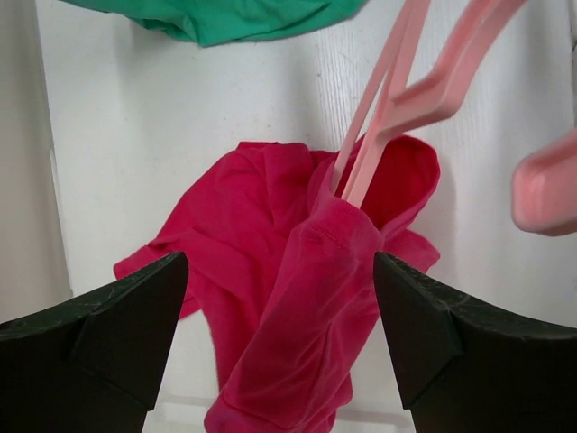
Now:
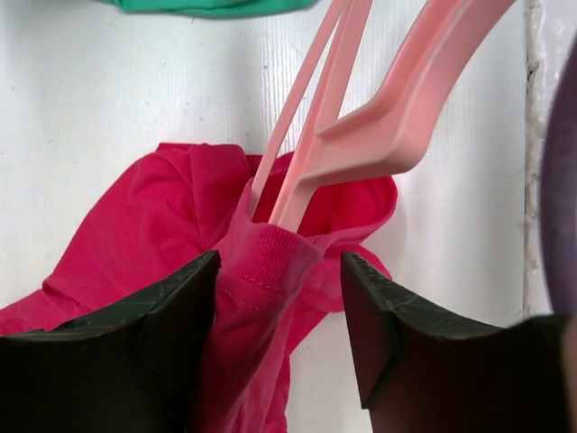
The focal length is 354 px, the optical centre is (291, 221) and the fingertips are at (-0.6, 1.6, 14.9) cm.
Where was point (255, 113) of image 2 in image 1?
[313, 115]
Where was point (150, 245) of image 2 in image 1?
[230, 225]
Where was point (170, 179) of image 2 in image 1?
[248, 173]
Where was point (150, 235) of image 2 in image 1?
[230, 218]
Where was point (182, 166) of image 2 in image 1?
[258, 161]
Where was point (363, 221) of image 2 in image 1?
[411, 202]
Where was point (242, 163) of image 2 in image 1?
[307, 158]
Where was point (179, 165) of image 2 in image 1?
[255, 161]
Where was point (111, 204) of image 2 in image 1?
[200, 189]
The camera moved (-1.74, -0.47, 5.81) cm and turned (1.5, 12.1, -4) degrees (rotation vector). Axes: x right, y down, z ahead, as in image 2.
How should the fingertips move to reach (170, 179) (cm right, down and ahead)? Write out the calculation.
In image 1: (248, 173)
Lens distortion: small
With the camera's turn undone = (248, 173) rotated by (-1.5, -12.1, 4) degrees = (173, 175)
Parallax in y = 175 − 179 = -4 px, too small to triangulate
Estimated depth ≈ 34.0 cm
Right of the camera = (x − centre x) × depth ÷ focal length = (170 − 291) × 34.0 ÷ 354 = -11.6 cm
Down from the camera = (y − centre y) × depth ÷ focal length = (179 − 221) × 34.0 ÷ 354 = -4.0 cm
Offset = (right, down, depth) − fingertips = (-11.6, -4.0, 34.0) − (-0.6, 1.6, 14.9) = (-11.0, -5.6, 19.1) cm
Between the fingers? no
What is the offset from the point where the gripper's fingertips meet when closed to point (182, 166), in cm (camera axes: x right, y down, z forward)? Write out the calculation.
In image 1: (258, 161)
Lens distortion: small
With the camera's turn undone = (258, 161) rotated by (-1.5, -12.1, 4) degrees = (184, 163)
Parallax in y = 163 − 166 = -3 px, too small to triangulate
Estimated depth ≈ 33.7 cm
Right of the camera = (x − centre x) × depth ÷ focal length = (182 − 291) × 33.7 ÷ 354 = -10.4 cm
Down from the camera = (y − centre y) × depth ÷ focal length = (166 − 221) × 33.7 ÷ 354 = -5.2 cm
Offset = (right, down, depth) − fingertips = (-10.4, -5.2, 33.7) − (-0.6, 1.6, 14.9) = (-9.8, -6.8, 18.8) cm
Between the fingers? no
